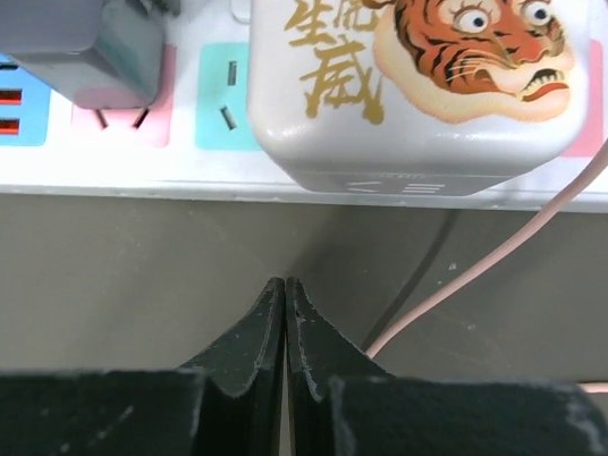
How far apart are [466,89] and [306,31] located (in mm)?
28

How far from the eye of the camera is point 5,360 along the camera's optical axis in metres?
0.17

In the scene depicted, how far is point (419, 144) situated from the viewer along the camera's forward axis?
7.3 centimetres

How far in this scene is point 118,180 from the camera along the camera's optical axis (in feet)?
0.45

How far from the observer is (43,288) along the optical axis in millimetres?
171

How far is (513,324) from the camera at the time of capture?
0.500ft

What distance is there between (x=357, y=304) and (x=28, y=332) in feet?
0.42

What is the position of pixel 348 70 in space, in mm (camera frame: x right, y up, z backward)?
(7, 26, -73)

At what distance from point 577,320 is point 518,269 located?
1.00 inches

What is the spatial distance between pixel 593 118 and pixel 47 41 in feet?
0.48

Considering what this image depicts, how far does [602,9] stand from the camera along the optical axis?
0.13m

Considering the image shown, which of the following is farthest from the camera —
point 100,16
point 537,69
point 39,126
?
point 39,126

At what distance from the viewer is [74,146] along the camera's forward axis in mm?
141

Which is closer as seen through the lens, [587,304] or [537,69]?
[537,69]

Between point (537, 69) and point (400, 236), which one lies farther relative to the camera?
point (400, 236)

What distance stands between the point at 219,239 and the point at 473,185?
98 mm

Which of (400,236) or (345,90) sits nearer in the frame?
(345,90)

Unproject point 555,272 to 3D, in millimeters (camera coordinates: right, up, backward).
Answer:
(86, -15, -152)

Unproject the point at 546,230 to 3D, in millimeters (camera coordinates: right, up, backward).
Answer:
(83, -1, -153)

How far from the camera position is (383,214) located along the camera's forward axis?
159 millimetres

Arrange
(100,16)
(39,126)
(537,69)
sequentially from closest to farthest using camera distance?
(537,69)
(100,16)
(39,126)

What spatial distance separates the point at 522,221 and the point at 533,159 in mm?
93

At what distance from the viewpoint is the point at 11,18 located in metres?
0.10
